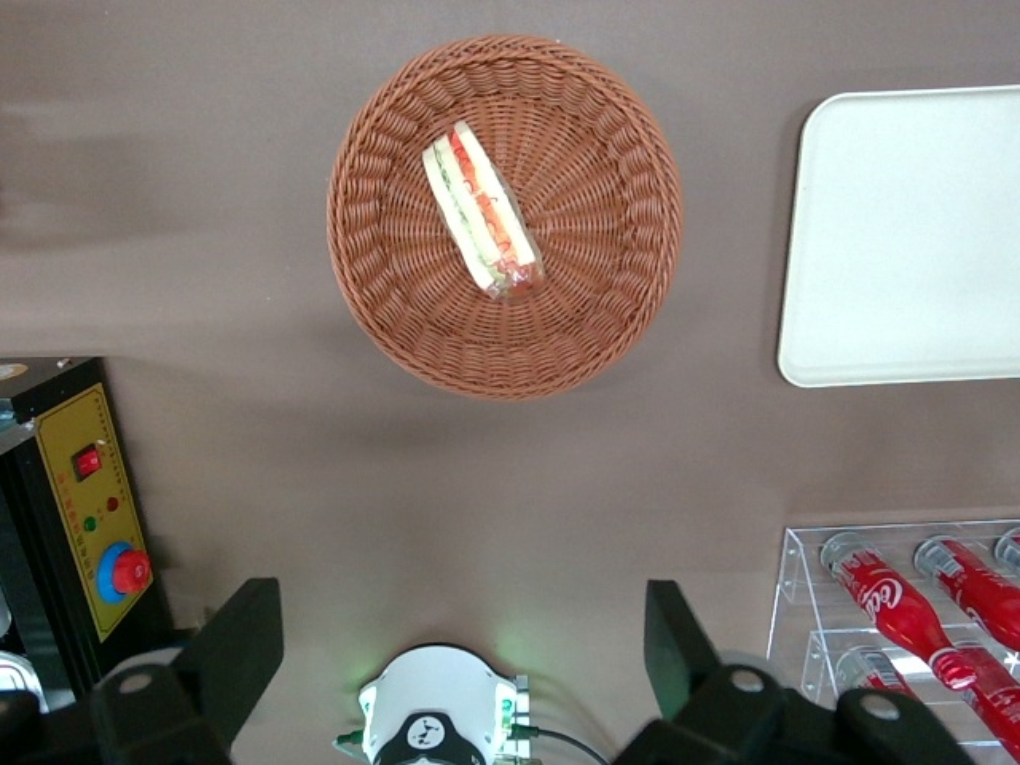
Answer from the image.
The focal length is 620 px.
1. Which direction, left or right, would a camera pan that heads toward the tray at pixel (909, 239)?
right
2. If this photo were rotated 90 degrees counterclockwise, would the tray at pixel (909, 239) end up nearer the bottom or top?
top
